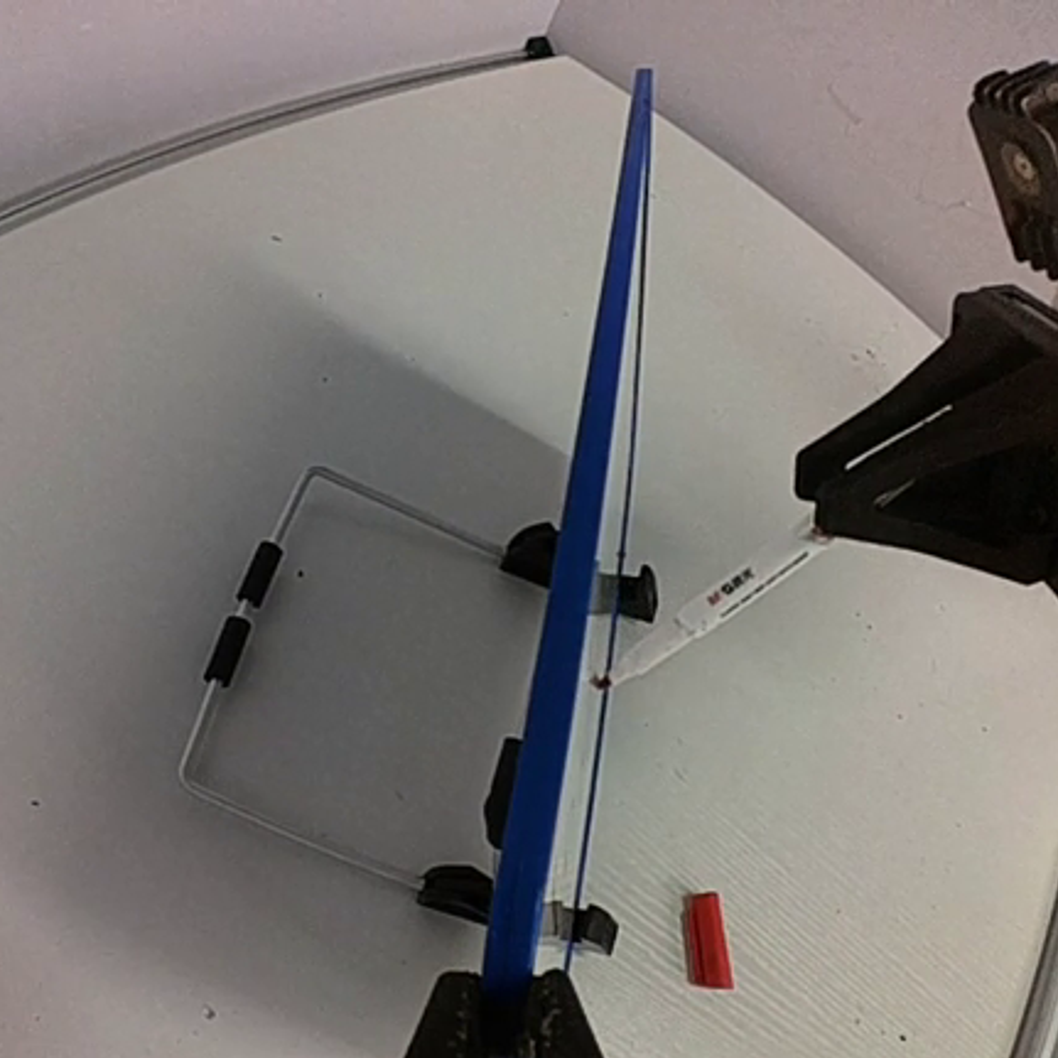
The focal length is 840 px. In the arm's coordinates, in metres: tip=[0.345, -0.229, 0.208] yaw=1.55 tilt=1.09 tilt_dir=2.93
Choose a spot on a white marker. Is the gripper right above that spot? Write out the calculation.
White marker: at (774, 563)
Spot straight below the gripper: (316, 1045)
Offset right in the picture ≈ 0.095 m
Offset up in the picture ≈ 0.121 m
Picture right, in the arm's axes = (cos(yaw), sin(yaw)) = (cos(1.55), sin(1.55)) = (0.021, 1.000)
Picture up, in the arm's axes = (-sin(yaw), cos(yaw)) = (-1.000, 0.021)
Move = offset right × picture right + offset up × picture up = 0.095 × (0.021, 1.000) + 0.121 × (-1.000, 0.021) = (-0.119, 0.098) m
Goal = tip + move = (0.345, -0.229) + (-0.119, 0.098) = (0.226, -0.131) m
Length of the move = √((-0.119)² + 0.098²) = 0.154 m
Lined up (within 0.02 m)? 0.154 ≥ 0.02, so no
